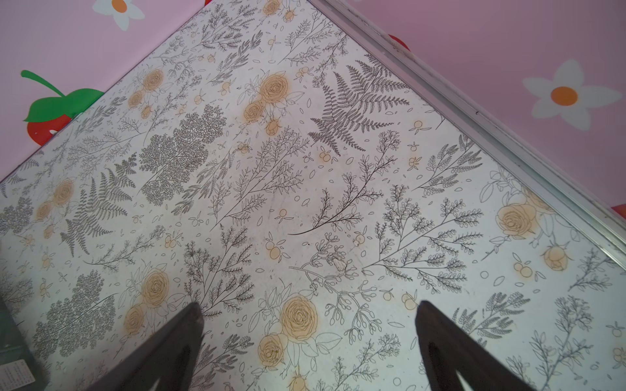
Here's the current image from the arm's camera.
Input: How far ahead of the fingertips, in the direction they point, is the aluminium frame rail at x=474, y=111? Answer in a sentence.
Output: The remaining forward travel before the fingers are even with the aluminium frame rail at x=474, y=111 is 22.9 cm.
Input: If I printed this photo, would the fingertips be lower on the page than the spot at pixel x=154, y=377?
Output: No.
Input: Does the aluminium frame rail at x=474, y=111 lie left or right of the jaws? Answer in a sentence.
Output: From the hand's current position, the aluminium frame rail at x=474, y=111 is to the right.
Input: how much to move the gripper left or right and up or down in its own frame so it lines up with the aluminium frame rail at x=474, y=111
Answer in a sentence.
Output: The alignment correction needed for the aluminium frame rail at x=474, y=111 in the gripper's own frame is 20.8 cm right and 4.8 cm up.
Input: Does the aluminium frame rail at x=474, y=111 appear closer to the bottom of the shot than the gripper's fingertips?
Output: No.
